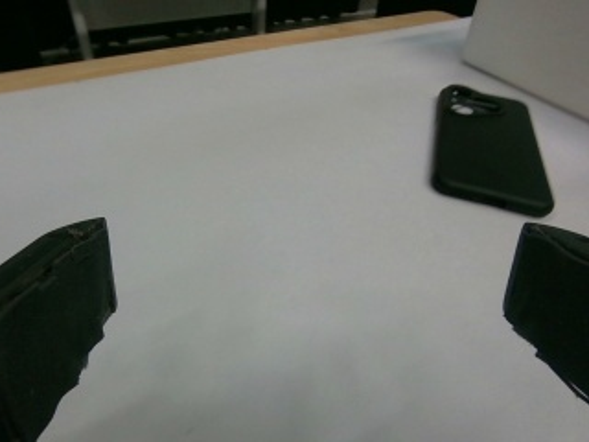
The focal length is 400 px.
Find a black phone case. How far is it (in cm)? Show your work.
Pixel: (488, 166)
Endpoints: (437, 136), (542, 162)
Size in the image = √((542 - 437)² + (162 - 136)²) = 108 px
Real size ≈ 7.6 cm
Distance = focal length × real size / size in the image = 400 × 7.6 / 108 = 28.1 cm
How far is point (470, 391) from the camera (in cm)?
17.1
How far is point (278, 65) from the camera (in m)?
0.413
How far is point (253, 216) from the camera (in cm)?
24.2
